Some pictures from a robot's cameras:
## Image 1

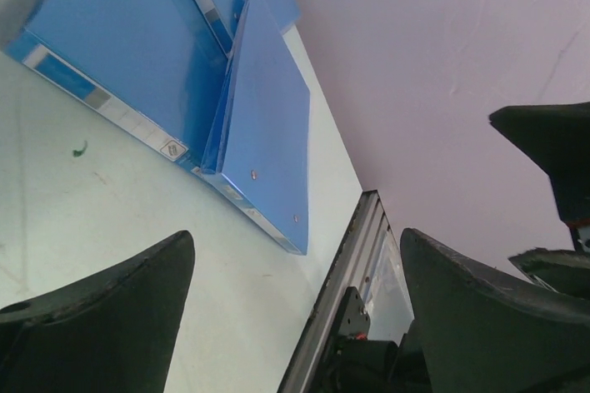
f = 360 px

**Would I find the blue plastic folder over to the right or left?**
left

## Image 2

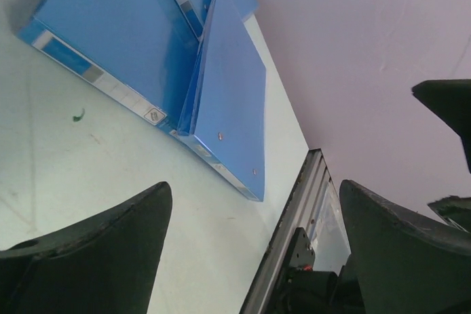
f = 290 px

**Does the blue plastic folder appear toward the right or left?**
left

